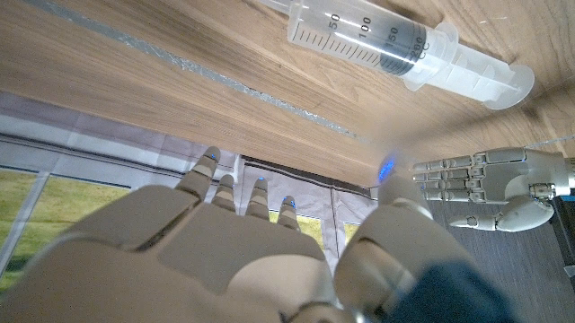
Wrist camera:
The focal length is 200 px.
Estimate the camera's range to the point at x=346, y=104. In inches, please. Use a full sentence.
Relative to the camera, the point at x=346, y=104 sits at a depth of 14 inches.
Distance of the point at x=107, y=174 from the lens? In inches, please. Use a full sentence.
Along the camera's viewing axis, the point at x=107, y=174 is 16 inches out.
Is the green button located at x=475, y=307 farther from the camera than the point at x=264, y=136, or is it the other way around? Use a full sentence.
I can't see the green button here.
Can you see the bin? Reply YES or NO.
NO
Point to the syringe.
x=404, y=48
